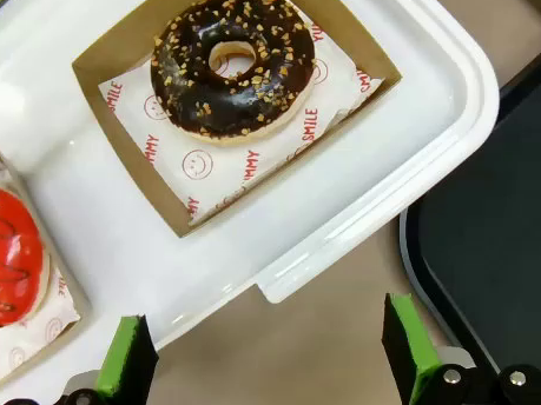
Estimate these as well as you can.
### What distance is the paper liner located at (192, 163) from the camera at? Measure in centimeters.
23.6

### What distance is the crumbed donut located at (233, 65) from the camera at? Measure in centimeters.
23.0

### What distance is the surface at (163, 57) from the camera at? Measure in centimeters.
21.9

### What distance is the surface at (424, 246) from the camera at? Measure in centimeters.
23.0

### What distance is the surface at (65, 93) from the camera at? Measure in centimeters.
25.5

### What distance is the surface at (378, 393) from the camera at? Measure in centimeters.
22.8

